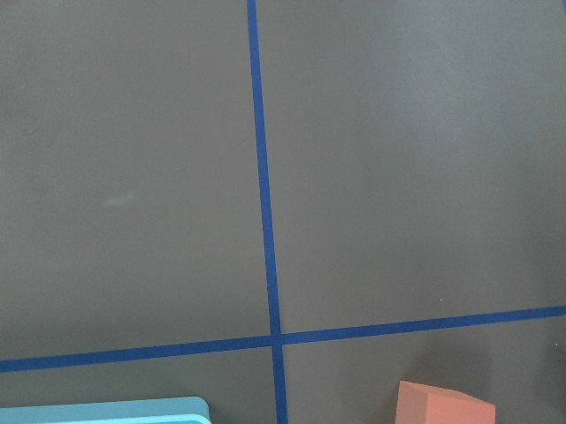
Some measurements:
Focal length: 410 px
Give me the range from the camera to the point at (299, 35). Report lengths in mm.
412
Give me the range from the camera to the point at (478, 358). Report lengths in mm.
376
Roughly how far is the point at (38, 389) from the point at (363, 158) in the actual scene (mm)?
341
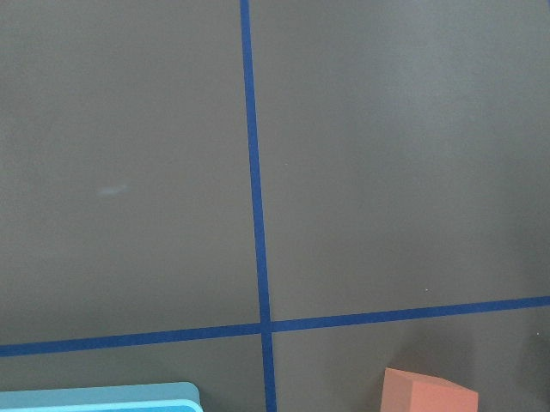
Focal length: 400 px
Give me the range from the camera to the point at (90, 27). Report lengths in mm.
380
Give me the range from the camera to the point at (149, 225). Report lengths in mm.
355
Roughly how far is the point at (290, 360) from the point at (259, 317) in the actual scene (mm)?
46
